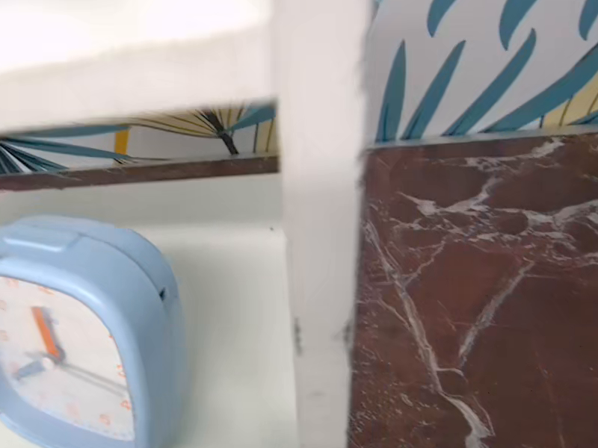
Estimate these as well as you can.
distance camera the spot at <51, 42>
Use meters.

Maybe 0.081 m.

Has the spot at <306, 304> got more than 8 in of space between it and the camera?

No.

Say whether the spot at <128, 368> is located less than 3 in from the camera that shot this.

No.

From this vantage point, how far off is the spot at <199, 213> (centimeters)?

The camera is 31.1 cm from the spot at <199, 213>.

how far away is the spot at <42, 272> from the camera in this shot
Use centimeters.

The camera is 15.2 cm from the spot at <42, 272>.

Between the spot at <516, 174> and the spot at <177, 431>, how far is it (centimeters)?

It comes to 46.3 cm.

